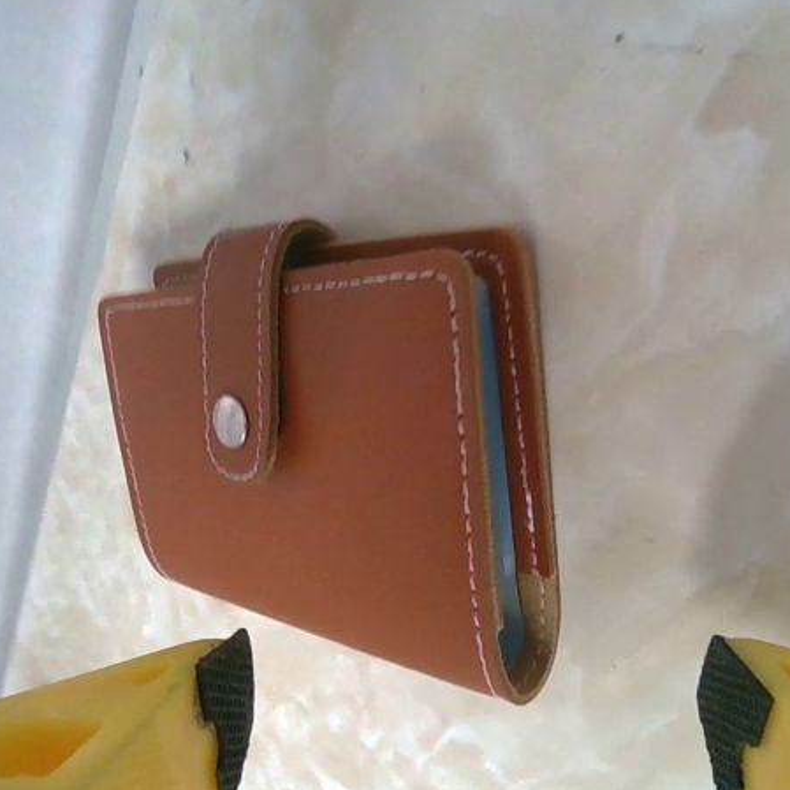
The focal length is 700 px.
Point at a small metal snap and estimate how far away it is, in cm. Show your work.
Location: (229, 416)
Opposite edges: (229, 395), (229, 447)
Apparent size = 447 − 395 = 52 px
Actual size ≈ 1.0 cm
Distance from the camera = focal length × actual size / apparent size = 700 × 1.0 / 52 = 13.5 cm
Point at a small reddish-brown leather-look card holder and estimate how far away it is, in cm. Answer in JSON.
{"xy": [331, 419], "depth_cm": 11.8}
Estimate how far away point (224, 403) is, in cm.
12.8
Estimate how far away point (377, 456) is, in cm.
11.3
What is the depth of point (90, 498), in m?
0.22
